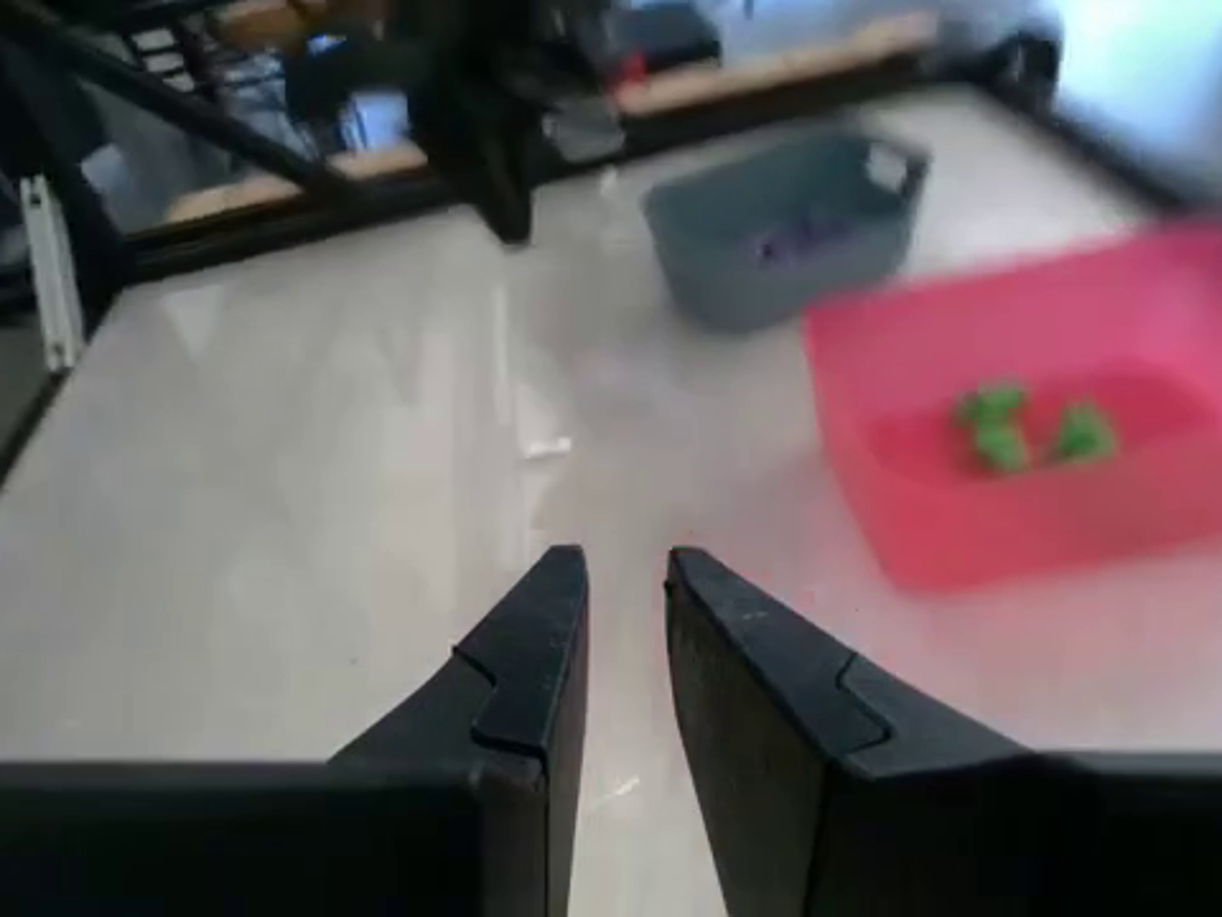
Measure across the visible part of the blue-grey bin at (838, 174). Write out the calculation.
Real span ≈ 16.5 cm
Opposite edges: (665, 271), (922, 183)
Span in the image = √((922 − 665)² + (271 − 183)²) = 272 px
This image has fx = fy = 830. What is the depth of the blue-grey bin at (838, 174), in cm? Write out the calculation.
Depth = focal length × real span ÷ span in the image = 830 × 16.5 ÷ 272 = 50.3 cm
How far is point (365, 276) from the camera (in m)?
0.630
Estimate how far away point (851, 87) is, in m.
0.672
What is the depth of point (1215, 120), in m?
2.297
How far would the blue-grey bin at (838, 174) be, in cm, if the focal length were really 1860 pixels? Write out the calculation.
Depth = focal length × real span ÷ span in the image = 1860 × 16.5 ÷ 272 = 112.8 cm
